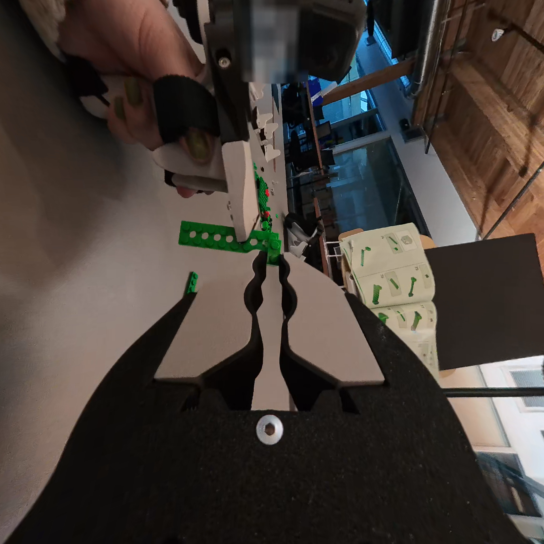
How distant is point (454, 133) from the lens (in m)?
4.375

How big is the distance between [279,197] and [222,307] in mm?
669

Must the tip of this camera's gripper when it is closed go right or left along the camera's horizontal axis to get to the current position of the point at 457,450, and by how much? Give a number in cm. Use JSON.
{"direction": "right", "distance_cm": 4.1}

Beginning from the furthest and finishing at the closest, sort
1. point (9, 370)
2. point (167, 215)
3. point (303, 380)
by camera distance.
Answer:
point (167, 215) → point (9, 370) → point (303, 380)

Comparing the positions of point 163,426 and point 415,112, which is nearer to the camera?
point 163,426

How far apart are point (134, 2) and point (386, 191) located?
5.638 metres

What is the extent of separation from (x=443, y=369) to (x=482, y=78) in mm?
5038

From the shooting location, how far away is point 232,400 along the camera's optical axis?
0.256 metres

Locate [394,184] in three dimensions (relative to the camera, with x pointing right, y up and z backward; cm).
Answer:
(261.4, 187.5, -487.9)

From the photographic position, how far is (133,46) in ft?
0.399

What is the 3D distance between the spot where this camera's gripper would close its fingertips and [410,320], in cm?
49.3

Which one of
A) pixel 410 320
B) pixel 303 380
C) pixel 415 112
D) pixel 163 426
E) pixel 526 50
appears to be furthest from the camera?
pixel 415 112

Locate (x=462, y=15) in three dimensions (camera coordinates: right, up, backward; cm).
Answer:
(272.3, 367.1, -326.2)

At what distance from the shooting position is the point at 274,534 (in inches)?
1.45

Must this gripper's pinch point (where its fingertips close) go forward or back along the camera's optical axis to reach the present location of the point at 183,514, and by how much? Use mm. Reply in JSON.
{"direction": "back", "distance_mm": 105}

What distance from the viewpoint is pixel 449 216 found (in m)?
3.953

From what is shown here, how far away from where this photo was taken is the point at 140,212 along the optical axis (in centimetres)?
18.8

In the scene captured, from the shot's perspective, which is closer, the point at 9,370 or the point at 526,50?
the point at 9,370

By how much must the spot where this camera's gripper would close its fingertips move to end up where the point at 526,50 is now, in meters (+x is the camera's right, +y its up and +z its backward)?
(3.118, 2.705, -2.658)

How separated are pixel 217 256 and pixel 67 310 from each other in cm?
17.8

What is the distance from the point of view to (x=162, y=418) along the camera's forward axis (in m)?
0.054

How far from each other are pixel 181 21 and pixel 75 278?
1.278 ft

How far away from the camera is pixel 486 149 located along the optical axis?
364.9 centimetres

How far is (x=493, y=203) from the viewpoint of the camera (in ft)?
12.035

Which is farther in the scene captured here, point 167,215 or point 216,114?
point 167,215

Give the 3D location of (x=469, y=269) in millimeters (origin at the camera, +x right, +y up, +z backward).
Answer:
(467, 6, -541)

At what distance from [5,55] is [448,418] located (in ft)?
0.808
